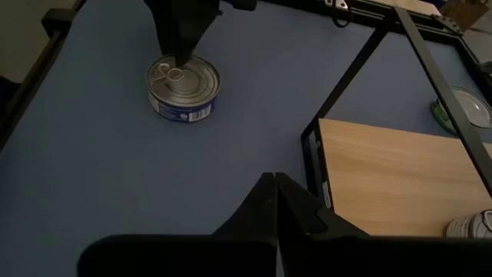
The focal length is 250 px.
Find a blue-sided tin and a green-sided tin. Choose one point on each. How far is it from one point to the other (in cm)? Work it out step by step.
Blue-sided tin: at (185, 87), depth ≈ 28.9 cm
Green-sided tin: at (475, 107), depth ≈ 40.1 cm
Offset across the image ≈ 44.0 cm
Depth offset = 40.1 - 28.9 = 11.2 cm
Distance = √(offset across the image² + depth offset²) = √(44.0² + 11.2²) = 45.4 cm
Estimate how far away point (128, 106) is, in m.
0.290
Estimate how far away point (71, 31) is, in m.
0.328
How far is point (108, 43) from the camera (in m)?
0.332
